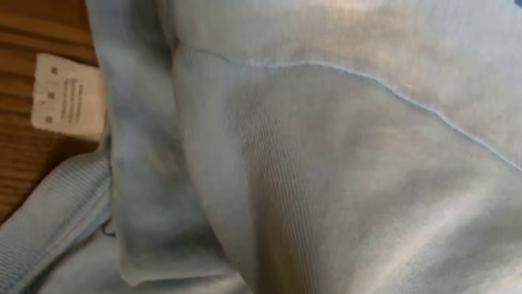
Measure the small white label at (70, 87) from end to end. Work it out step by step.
True size ~ 2.5 cm
Edges: (65, 133), (74, 63)
Apparent size = sqrt((74 - 65)**2 + (133 - 63)**2) = 71 px
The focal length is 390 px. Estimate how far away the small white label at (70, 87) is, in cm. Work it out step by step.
Distance from the camera = focal length * true size / apparent size = 390 * 2.5 / 71 = 13.7 cm
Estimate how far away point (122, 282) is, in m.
0.161
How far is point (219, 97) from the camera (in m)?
0.144
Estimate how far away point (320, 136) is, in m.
0.162
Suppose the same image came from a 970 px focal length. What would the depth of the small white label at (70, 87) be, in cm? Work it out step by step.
Distance from the camera = focal length * true size / apparent size = 970 * 2.5 / 71 = 34.2 cm
